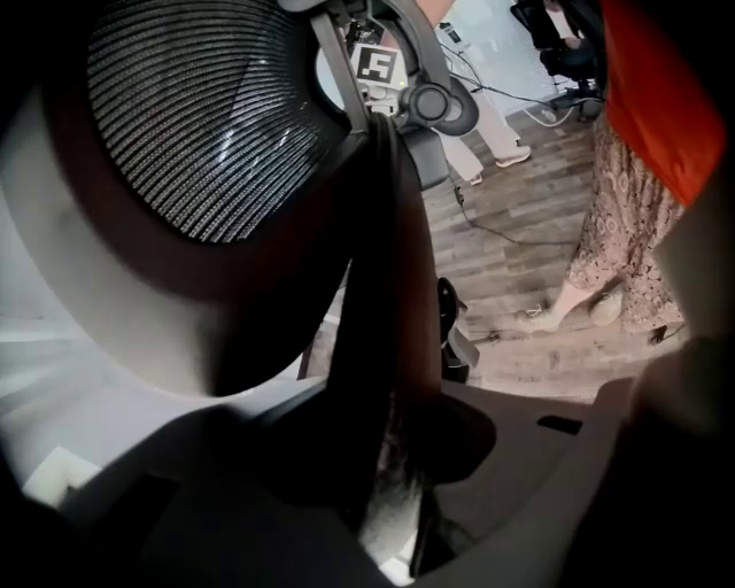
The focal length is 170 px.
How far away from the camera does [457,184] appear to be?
120.3 centimetres

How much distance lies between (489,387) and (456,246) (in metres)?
0.857

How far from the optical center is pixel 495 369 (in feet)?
2.260

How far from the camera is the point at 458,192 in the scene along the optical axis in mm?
1000

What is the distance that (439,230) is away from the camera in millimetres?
1208

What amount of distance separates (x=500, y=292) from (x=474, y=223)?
1.676ft

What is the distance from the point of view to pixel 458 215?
1116 mm

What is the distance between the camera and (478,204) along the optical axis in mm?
1017

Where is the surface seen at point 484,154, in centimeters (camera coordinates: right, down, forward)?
(99.2, -118.3, 107.5)

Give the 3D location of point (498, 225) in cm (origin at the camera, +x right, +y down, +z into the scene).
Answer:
(79.9, -41.0, 86.9)

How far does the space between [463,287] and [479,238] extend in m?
0.341

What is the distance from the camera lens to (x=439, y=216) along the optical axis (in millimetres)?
1249

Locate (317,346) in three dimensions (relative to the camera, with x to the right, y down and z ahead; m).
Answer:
(-0.534, 0.571, 1.766)

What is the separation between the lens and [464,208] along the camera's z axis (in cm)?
109.4

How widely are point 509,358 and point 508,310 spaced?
0.236 meters

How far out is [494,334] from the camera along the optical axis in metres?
0.739
